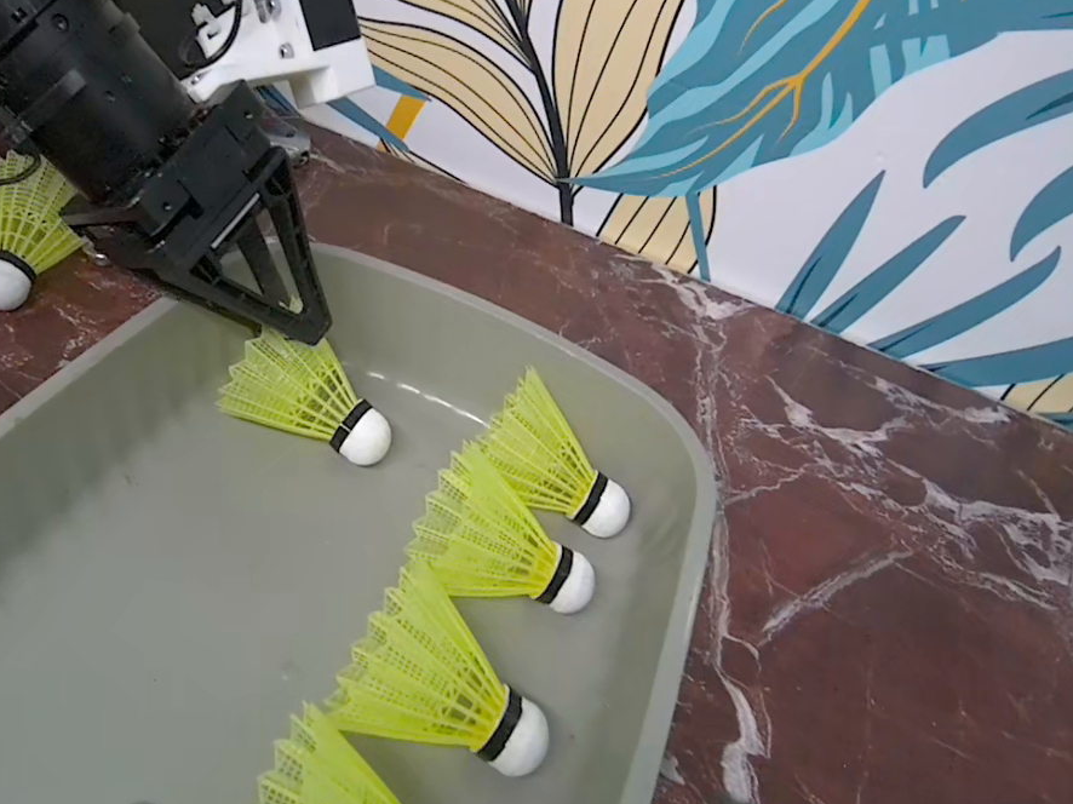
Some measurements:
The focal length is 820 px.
Q1. If the stray shuttlecock at (288,382) were picked up and set down at the shallow grey plastic storage box at (62,644), which way would it have moved across the image: left or right?
A1. Left

Q2. From the stray shuttlecock at (288,382), is the shallow grey plastic storage box at (62,644) down or up in the frame?
A2. Down

Q3. Quick one: the stray shuttlecock at (288,382) narrower than 2 centimetres?
A3. No

